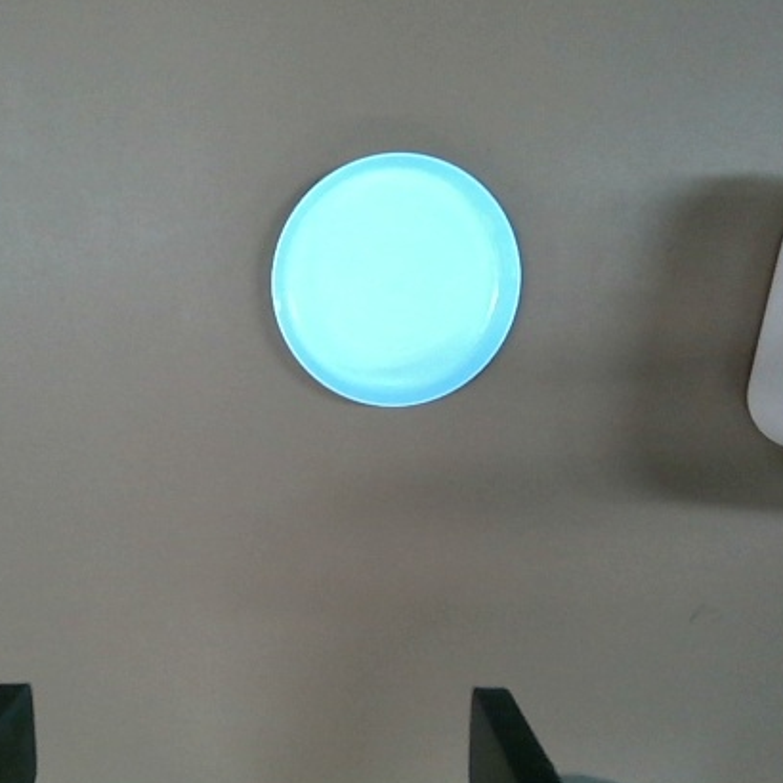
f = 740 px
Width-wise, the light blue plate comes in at 0.185m.
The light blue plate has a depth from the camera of 0.566m.
